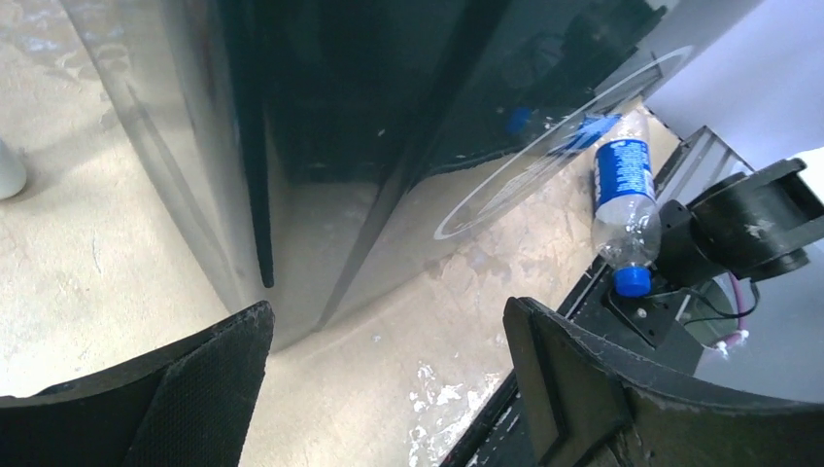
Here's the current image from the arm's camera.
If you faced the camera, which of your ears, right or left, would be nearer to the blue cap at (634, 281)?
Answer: left
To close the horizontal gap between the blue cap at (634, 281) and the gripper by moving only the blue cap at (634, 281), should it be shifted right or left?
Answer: left
